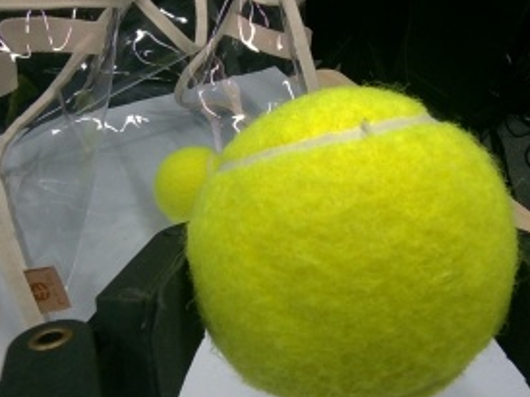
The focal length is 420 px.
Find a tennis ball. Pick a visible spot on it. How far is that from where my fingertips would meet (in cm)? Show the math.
Where the fingertips would meet: pixel (340, 248), depth ≈ 11.2 cm
Tennis ball: pixel (351, 248), depth ≈ 6.3 cm
Forward = object depth - fingertip depth = 6.3 - 11.2 = -4.9 cm
Right of the fingertips ≈ -0.2 cm
Down from the fingertips ≈ -0.3 cm
Distance = sqrt(forward^2 + right^2 + down^2) = sqrt((-4.9)^2 + (-0.2)^2 + (-0.3)^2) = 4.9 cm
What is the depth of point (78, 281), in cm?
31.5
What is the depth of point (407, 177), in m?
0.064
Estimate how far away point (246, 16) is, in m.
0.433
